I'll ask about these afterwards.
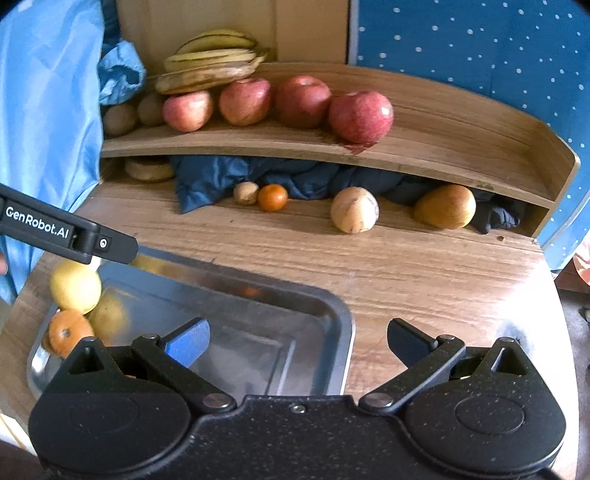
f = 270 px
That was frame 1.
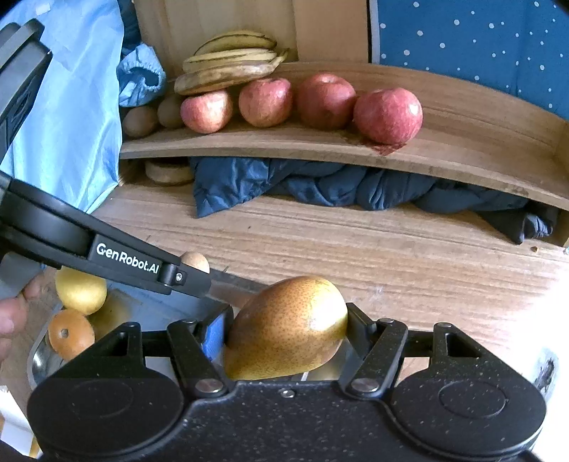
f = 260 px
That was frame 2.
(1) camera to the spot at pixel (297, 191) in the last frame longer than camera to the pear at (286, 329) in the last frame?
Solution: yes
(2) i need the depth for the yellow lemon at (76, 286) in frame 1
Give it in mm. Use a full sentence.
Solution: The camera sees the yellow lemon at (76, 286) in frame 1 at a depth of 194 mm.
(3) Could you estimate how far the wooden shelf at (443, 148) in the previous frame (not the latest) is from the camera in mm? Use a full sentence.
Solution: The distance between the camera and the wooden shelf at (443, 148) in the previous frame (not the latest) comes out to 285 mm.
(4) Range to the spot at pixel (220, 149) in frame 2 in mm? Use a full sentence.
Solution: The depth of the spot at pixel (220, 149) in frame 2 is 277 mm.
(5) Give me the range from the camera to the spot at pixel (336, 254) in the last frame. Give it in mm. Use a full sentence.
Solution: The estimated depth of the spot at pixel (336, 254) in the last frame from the camera is 242 mm.
